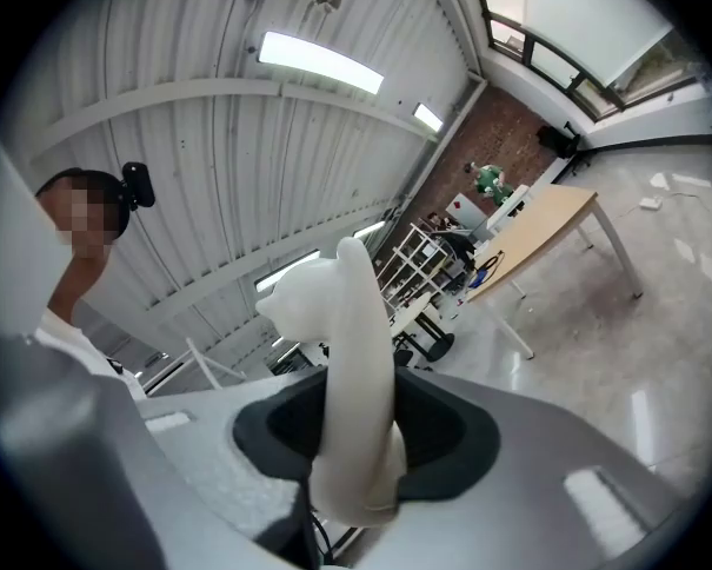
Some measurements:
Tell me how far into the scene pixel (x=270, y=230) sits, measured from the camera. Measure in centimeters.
Approximately 186.1 centimeters.

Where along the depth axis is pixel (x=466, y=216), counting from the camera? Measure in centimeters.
I'd say 287.7 centimeters.

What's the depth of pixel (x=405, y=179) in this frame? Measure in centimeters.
About 343.0 centimeters.

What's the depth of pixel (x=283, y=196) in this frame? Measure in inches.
64.7 inches or so.

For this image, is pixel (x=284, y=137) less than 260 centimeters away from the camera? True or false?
True

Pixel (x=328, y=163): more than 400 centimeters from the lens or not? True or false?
False

